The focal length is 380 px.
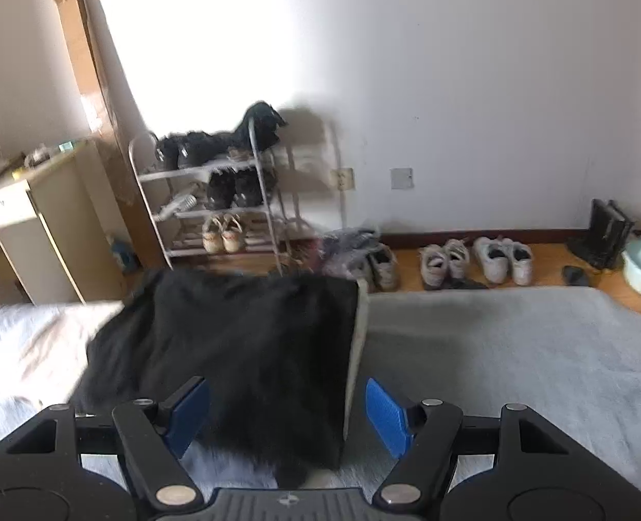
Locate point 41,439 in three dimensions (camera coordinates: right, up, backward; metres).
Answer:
(-0.061, -0.038, -0.062)

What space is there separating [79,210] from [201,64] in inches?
26.04

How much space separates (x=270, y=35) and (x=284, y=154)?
424 millimetres

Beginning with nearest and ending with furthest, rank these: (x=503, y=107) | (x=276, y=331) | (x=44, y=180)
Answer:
(x=276, y=331)
(x=44, y=180)
(x=503, y=107)

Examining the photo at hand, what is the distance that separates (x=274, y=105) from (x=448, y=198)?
71.4cm

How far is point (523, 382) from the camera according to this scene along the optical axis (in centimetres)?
39.5

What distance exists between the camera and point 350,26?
42.39 inches

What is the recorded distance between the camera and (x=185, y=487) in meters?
0.053

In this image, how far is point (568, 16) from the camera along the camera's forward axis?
95.6cm

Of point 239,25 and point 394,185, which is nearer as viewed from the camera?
point 239,25

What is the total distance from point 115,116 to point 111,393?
3.947 feet

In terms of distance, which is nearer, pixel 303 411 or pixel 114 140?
pixel 303 411

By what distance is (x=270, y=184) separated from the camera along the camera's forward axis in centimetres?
123.8

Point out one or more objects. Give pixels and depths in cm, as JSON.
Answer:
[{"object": "desk", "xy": [9, 217], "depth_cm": 94.7}, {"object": "shoe rack", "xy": [230, 196], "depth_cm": 121.1}]

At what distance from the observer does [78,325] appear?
53.3 centimetres

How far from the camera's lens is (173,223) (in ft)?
4.501

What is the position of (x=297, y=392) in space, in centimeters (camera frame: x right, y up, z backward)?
(-1.9, -11.0, -31.3)

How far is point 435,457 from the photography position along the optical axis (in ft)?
0.209
